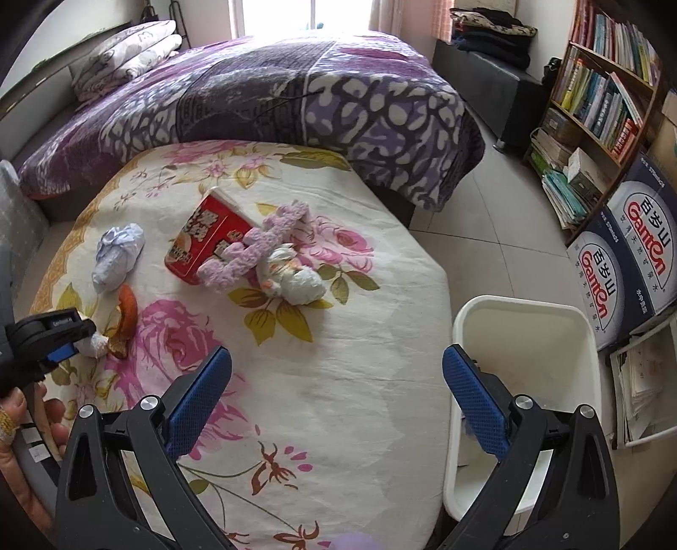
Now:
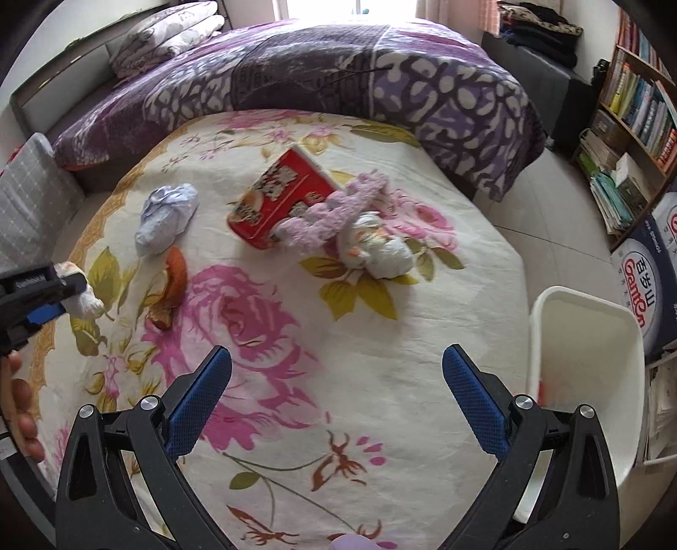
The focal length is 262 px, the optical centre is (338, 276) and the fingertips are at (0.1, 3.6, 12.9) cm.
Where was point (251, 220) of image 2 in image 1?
[183, 260]
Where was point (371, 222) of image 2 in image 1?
[283, 255]
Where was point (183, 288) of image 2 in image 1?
[134, 322]
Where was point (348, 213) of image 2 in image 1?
[262, 248]
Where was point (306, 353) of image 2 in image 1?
[235, 375]
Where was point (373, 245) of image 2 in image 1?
[284, 277]
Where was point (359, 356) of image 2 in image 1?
[280, 376]
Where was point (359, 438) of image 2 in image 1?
[285, 447]
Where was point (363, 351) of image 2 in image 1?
[284, 371]
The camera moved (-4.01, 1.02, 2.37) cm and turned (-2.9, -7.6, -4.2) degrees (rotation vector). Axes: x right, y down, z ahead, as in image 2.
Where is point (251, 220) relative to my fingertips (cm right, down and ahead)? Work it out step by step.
In image 1: (183, 260)
Lens distortion: too large to triangulate
Estimated depth ≈ 19.8 cm
Right of the camera ≈ -7.0 cm
Down from the camera ≈ -4.5 cm
Offset = (right, down, depth) - fingertips = (-7.0, -4.5, 19.8) - (0.1, 3.6, 12.9) = (-7.1, -8.1, 6.9) cm
Between the fingers? no
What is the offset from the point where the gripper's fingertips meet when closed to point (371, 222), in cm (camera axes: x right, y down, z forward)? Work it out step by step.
In image 1: (283, 255)
Lens distortion: small
With the camera's turn undone = (283, 255) rotated by (2.9, 7.6, 4.2) degrees = (320, 239)
Shift in x = 320 - 371 = -51 px
Pixels from centre = 320 - 338 = -18 px
Depth = (focal length · move right - pixels from centre · move ahead) / shift = (262 · (-4.01) - (-18) · 2.37) / (-51) = (-1050.62 - (-42.66)) / (-51) = -1007.96 / (-51) = 19.8 cm
Right of the camera = (x - centre x) · depth / focal length = (371 - 338) · 19.8 / 262 = 2.5 cm
Down from the camera = (y - centre y) · depth / focal length = (222 - 276) · 19.8 / 262 = -4.1 cm
Offset = (right, down, depth) - fingertips = (2.5, -4.1, 19.8) - (0.1, 3.6, 12.9) = (2.4, -7.7, 6.9) cm
Between the fingers? no
